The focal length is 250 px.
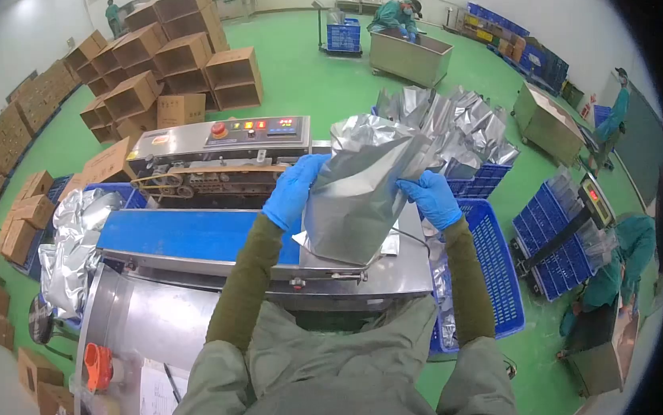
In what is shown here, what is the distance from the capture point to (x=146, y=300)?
560 mm

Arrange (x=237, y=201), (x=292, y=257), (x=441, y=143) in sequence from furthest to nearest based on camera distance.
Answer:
1. (x=441, y=143)
2. (x=237, y=201)
3. (x=292, y=257)

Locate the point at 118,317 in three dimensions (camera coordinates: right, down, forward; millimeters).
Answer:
(-691, 362, 514)

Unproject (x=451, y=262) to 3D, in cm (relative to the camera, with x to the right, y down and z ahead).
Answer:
(20.5, 8.9, 37.1)

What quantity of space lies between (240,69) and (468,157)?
188.1 centimetres

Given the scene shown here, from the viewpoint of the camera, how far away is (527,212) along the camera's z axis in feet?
3.810

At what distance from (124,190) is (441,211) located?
1193mm

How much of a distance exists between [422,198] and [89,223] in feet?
3.440

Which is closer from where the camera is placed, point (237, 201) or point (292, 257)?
point (292, 257)

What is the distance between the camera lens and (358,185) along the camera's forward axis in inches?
14.83

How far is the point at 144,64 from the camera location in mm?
1483

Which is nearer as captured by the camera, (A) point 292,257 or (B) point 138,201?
(A) point 292,257

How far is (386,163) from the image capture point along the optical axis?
347 millimetres

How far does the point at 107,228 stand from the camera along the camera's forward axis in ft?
1.745

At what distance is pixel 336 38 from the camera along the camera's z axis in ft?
9.986

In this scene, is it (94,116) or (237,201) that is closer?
(237,201)

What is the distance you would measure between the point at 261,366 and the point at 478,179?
147.0 centimetres

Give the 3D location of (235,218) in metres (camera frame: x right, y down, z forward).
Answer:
(-0.254, 0.028, 0.616)

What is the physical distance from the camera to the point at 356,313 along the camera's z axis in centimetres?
103.0

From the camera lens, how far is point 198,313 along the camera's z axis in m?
0.549

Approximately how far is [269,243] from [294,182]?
0.315ft

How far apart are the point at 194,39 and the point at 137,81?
0.661 m

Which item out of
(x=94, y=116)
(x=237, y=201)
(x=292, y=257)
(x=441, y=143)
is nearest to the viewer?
(x=292, y=257)
